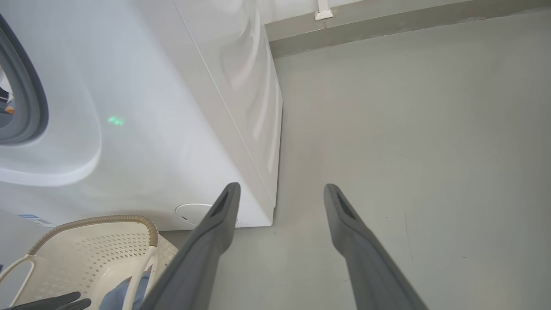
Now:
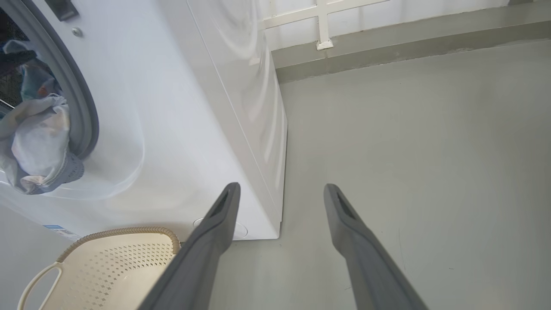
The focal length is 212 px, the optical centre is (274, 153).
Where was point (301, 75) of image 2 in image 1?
[297, 48]
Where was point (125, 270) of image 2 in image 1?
[107, 261]
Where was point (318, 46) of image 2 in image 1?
[317, 16]
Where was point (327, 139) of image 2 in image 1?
[325, 117]
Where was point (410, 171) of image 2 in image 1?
[417, 151]
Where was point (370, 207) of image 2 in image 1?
[373, 191]
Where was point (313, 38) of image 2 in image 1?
[311, 8]
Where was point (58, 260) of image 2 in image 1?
[30, 252]
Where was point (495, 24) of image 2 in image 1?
out of view
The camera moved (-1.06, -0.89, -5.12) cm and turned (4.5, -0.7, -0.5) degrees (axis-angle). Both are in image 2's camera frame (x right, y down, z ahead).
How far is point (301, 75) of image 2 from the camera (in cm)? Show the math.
Same point in image 1: (297, 48)
Lens distortion: small
Without the rotation = (297, 48) rotated by (-4.5, 0.7, 0.5) degrees = (300, 68)
Parallax in y = 68 − 75 = -7 px, too small to triangulate
Estimated depth ≈ 89.1 cm
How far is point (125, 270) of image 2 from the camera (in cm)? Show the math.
Same point in image 1: (107, 261)
Lens distortion: too large to triangulate
Estimated depth ≈ 47.6 cm
